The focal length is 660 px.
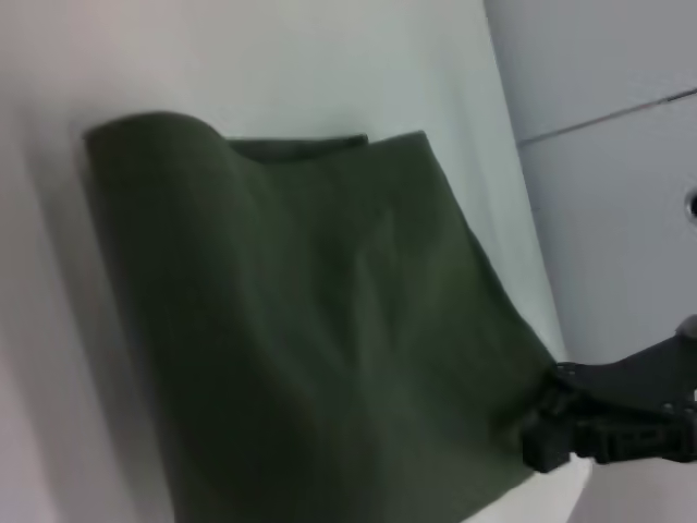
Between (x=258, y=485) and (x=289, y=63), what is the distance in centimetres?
23.8

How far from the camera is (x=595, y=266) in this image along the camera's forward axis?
789 mm

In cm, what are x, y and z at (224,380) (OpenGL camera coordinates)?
(-4.0, -3.9, -22.6)

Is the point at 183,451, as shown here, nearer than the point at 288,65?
Yes

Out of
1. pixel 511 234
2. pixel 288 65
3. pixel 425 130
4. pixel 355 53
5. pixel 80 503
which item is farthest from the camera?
pixel 511 234

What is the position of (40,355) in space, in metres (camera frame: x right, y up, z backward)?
(-0.089, -0.027, -0.199)

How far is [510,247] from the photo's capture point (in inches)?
26.84

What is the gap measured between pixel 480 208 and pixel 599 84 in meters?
0.27

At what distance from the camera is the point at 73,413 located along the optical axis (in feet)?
0.67

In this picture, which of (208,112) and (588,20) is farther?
(588,20)

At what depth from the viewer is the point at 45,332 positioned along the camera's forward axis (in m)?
0.20

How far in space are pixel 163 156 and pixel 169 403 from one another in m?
0.08

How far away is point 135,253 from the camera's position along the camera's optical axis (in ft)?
0.74

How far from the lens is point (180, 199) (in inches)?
8.88

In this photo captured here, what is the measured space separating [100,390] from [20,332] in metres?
0.03

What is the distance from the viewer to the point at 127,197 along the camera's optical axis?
0.738 feet

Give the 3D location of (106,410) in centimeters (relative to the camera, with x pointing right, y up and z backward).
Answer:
(-7.6, -4.7, -21.6)

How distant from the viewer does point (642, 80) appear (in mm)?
742

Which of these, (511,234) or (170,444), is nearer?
(170,444)

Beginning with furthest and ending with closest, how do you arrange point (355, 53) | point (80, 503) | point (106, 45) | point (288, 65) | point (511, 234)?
point (511, 234) > point (355, 53) > point (288, 65) > point (106, 45) > point (80, 503)

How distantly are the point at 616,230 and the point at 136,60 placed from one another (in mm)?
644

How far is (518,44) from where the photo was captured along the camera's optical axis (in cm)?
80.2

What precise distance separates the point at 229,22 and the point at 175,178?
14.0 cm
